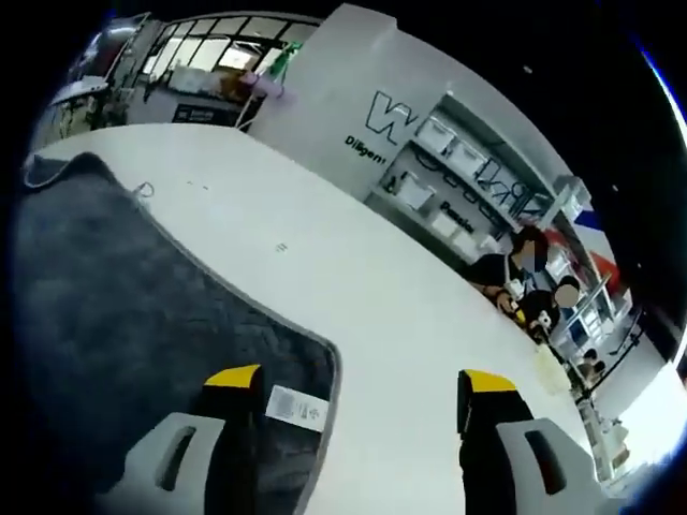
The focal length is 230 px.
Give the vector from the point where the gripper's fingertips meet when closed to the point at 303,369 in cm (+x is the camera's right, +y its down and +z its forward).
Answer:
(-6.1, 3.9, 6.7)

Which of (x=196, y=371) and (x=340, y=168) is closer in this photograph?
(x=196, y=371)

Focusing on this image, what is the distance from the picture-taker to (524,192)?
2055mm

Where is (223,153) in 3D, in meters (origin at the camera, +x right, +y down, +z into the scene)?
(-0.370, -0.319, 0.496)

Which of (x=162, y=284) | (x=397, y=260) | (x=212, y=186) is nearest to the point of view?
(x=162, y=284)

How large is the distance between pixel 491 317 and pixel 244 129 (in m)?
2.969

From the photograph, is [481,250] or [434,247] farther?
[434,247]

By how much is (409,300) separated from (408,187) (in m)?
1.723

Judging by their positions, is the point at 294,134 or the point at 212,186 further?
the point at 294,134

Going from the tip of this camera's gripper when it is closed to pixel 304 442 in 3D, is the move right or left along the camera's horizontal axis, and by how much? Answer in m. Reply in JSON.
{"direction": "left", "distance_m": 0.053}

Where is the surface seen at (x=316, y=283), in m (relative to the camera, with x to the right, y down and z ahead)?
(-0.058, 0.022, 0.321)

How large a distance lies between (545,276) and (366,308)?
123.60 inches

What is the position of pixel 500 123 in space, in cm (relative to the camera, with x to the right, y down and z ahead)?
(162.7, -163.7, 180.0)

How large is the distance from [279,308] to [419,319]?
268 mm

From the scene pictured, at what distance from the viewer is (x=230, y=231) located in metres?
0.291

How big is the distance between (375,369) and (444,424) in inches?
5.06

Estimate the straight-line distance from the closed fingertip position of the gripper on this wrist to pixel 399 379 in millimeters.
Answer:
166

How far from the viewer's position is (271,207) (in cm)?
41.5

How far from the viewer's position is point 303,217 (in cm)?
46.2

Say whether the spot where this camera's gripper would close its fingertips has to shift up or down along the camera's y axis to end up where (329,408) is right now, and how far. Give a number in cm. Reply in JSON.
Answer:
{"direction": "down", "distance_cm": 6.8}

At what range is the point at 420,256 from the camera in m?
0.745

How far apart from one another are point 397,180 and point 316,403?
2437mm

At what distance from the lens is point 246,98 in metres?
1.832

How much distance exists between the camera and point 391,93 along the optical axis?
1.902 meters

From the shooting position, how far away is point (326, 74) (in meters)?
1.813

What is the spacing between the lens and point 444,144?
1580mm

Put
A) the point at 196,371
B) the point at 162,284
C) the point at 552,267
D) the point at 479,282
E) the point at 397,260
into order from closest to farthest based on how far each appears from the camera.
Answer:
the point at 196,371 → the point at 162,284 → the point at 397,260 → the point at 479,282 → the point at 552,267
